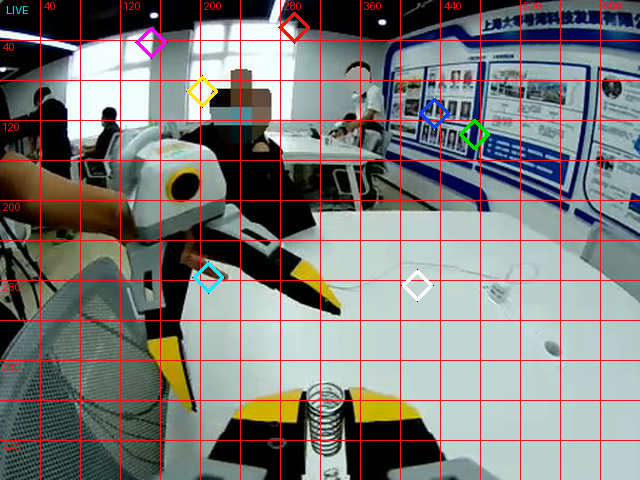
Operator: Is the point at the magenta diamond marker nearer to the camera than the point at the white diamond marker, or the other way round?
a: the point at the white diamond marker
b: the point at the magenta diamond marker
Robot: a
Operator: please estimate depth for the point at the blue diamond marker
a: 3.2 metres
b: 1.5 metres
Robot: a
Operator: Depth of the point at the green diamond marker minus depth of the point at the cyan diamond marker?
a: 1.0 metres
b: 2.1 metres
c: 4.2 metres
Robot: b
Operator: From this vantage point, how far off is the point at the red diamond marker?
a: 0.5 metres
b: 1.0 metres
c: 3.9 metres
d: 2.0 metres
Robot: c
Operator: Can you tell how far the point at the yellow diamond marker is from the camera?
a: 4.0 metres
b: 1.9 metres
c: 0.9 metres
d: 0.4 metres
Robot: a
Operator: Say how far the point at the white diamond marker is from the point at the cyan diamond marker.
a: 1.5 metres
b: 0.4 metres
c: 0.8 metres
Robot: b
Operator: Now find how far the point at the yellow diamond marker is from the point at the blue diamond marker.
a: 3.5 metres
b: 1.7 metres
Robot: a
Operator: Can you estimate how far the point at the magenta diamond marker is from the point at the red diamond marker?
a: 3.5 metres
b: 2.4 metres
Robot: b
